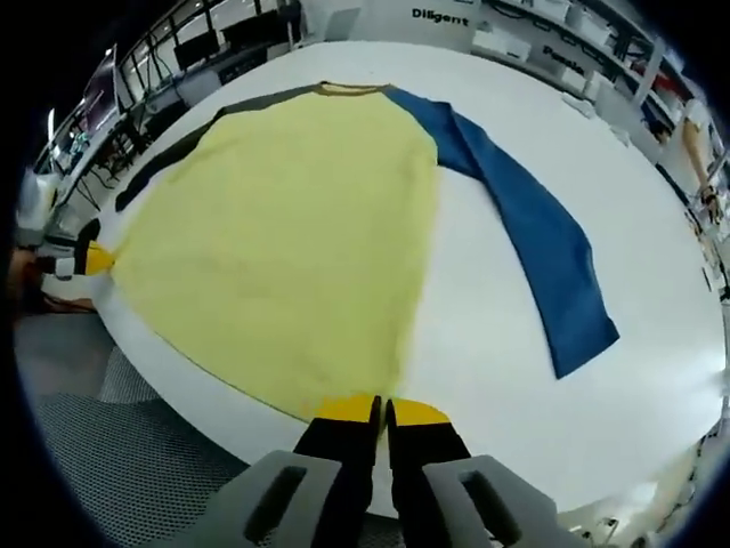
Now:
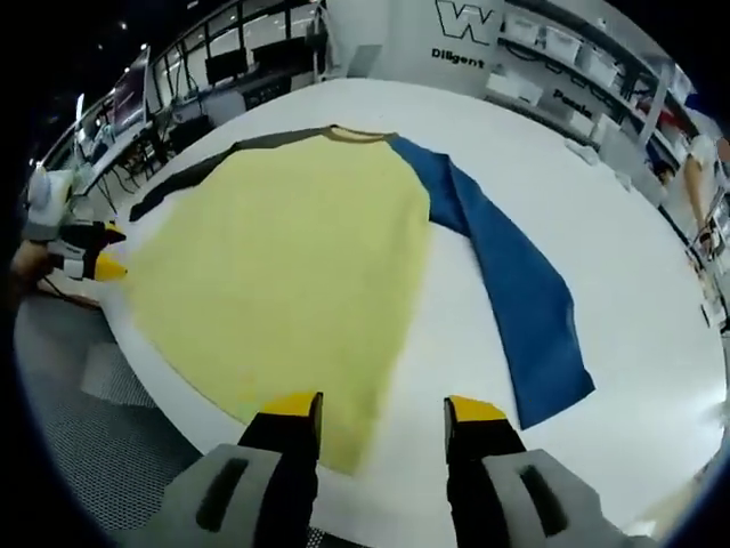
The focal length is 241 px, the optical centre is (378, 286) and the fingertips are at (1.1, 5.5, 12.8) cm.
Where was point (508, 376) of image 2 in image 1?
[539, 322]
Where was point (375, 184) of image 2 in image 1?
[377, 133]
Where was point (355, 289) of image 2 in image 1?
[367, 240]
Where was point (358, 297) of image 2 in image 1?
[372, 248]
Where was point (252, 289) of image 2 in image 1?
[256, 253]
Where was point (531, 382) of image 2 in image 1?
[561, 330]
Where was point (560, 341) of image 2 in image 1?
[583, 288]
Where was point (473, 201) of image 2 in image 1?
[481, 145]
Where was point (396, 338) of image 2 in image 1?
[414, 285]
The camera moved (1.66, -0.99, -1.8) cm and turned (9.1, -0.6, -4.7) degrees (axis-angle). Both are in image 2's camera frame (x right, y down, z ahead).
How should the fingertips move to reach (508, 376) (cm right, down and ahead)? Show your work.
Same point in image 1: (539, 322)
Lens distortion: too large to triangulate
Depth: about 16.0 cm
Right of the camera: about 10.1 cm
Down from the camera: about 7.0 cm
From the fingertips = (right, down, depth) - fingertips = (10.1, 7.0, 16.0) - (1.1, 5.5, 12.8) = (9.0, 1.5, 3.2) cm
Between the fingers? no
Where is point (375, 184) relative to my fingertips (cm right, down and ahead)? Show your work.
Same point in image 1: (377, 133)
Lens distortion: too large to triangulate
Depth: about 27.3 cm
Right of the camera: about -0.3 cm
Down from the camera: about -12.4 cm
From the fingertips = (right, down, depth) - fingertips = (-0.3, -12.4, 27.3) - (1.1, 5.5, 12.8) = (-1.4, -17.9, 14.5) cm
Between the fingers? no
